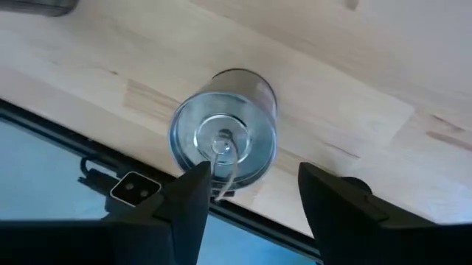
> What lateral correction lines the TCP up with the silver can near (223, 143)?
18 millimeters left
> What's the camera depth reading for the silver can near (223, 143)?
165 millimeters
